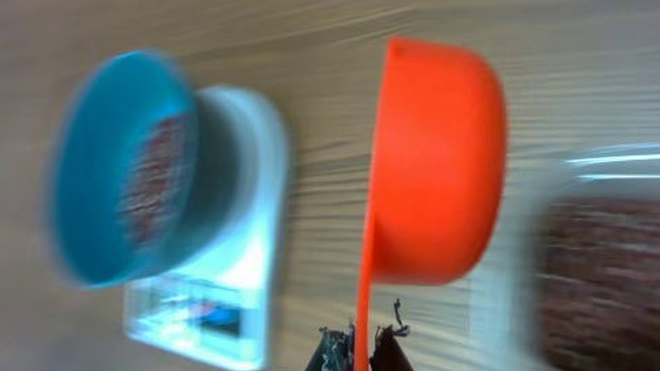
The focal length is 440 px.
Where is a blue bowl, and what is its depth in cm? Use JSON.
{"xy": [137, 94], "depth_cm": 35.2}
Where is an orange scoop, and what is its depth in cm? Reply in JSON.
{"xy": [437, 171], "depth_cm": 9.4}
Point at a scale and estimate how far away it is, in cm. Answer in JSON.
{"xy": [198, 306], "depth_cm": 35.9}
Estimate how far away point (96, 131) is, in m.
0.358
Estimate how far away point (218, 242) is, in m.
0.324
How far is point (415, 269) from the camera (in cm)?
10.2
